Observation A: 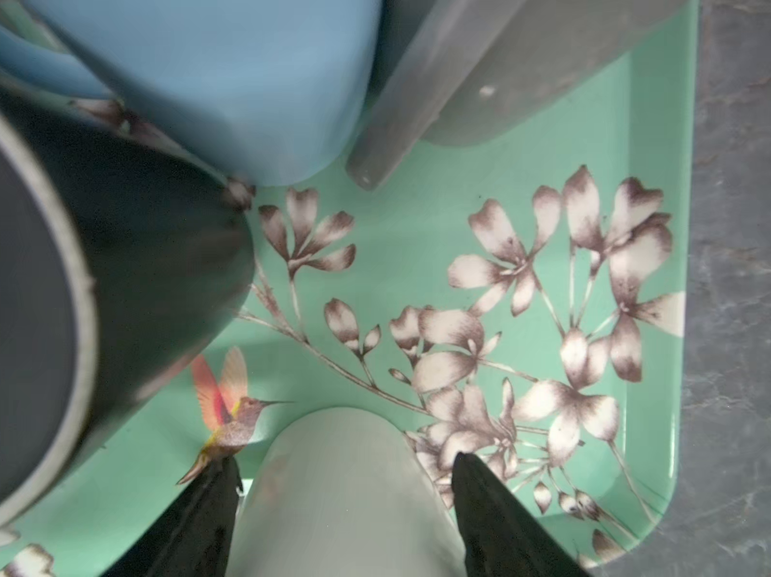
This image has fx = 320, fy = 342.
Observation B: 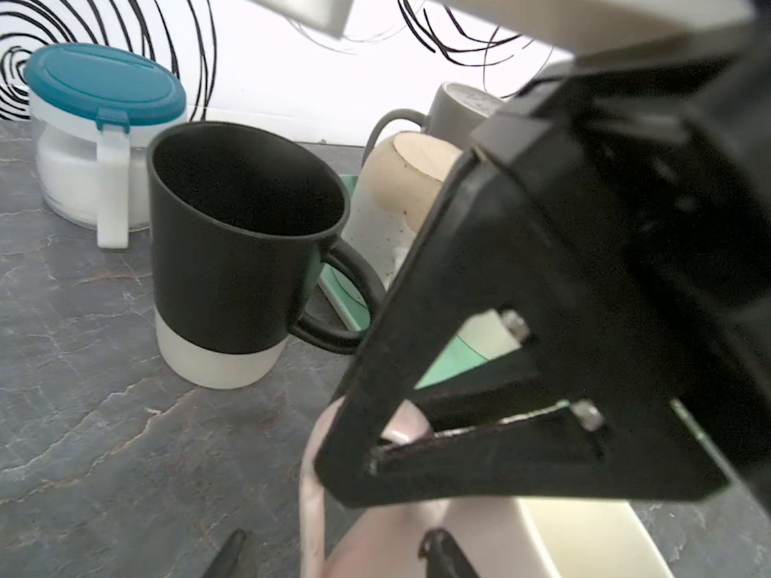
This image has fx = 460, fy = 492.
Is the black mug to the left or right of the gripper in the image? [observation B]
left
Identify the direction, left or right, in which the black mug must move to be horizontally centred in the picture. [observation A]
right
